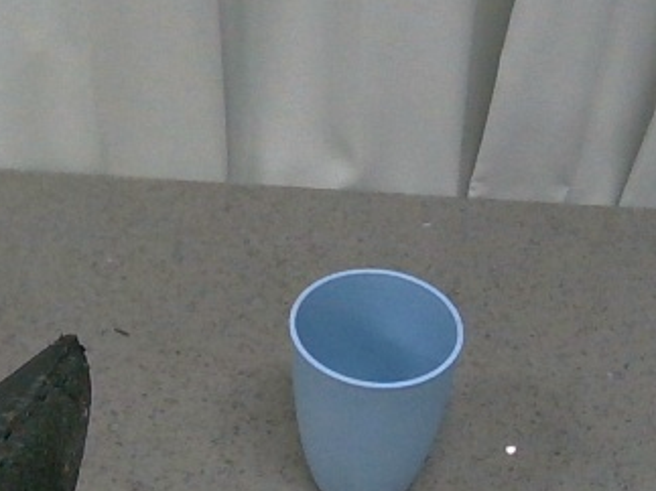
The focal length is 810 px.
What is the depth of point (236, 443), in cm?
44.0
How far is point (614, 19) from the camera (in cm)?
58.1
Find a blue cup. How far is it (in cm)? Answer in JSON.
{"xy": [376, 333], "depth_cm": 41.8}
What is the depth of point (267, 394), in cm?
47.2
